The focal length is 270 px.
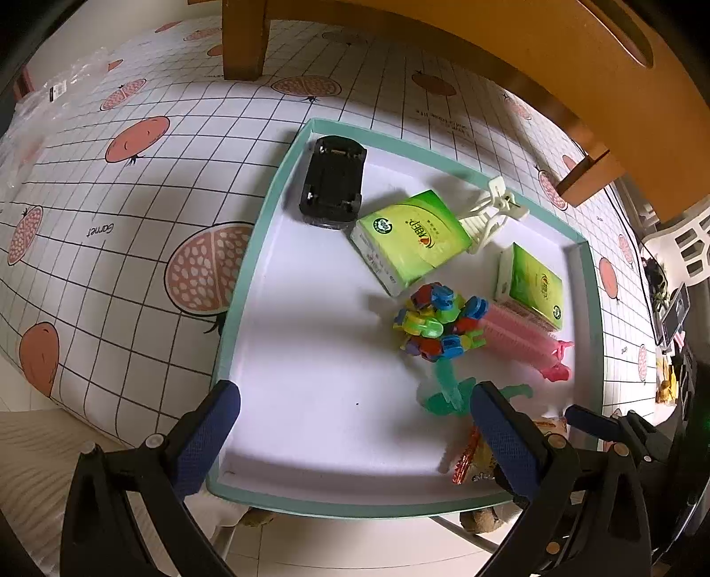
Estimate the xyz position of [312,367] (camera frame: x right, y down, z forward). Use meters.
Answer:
(-0.022, 0.034, 0.143)

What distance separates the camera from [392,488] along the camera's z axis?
0.132 meters

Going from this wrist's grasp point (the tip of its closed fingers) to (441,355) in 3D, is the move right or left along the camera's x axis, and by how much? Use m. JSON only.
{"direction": "right", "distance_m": 0.045}

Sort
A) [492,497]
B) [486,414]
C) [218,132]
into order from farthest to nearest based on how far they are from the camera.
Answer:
1. [218,132]
2. [492,497]
3. [486,414]

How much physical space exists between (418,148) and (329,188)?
8.2 cm

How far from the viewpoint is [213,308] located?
14.1 centimetres

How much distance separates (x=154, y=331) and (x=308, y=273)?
0.331 ft

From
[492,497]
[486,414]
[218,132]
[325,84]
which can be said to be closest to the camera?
[486,414]

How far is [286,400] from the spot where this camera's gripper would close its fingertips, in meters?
0.038

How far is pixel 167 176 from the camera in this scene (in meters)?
0.154

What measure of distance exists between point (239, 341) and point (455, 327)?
0.113 metres

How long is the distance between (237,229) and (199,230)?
2.6 centimetres

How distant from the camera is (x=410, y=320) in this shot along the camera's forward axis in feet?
0.425

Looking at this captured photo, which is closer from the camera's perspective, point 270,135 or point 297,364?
point 297,364

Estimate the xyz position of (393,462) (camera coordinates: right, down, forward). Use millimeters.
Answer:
(23, 91, 137)

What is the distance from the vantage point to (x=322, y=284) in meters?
0.156

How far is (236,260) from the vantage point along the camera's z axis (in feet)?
0.495

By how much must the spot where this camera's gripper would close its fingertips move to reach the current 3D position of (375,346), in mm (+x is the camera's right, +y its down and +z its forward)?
(13, -11, 23)

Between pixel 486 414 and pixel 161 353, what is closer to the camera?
pixel 486 414

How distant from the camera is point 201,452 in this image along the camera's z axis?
6.7cm

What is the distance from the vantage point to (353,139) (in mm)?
172

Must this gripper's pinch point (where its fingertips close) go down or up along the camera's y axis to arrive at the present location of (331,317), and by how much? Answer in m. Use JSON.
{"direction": "up", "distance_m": 0.028}

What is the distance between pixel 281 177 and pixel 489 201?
139mm

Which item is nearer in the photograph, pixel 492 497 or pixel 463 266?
pixel 492 497

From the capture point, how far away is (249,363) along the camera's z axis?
136 mm

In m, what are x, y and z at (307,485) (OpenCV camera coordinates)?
(-0.025, 0.098, 0.123)

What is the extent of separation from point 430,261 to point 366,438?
0.106 meters
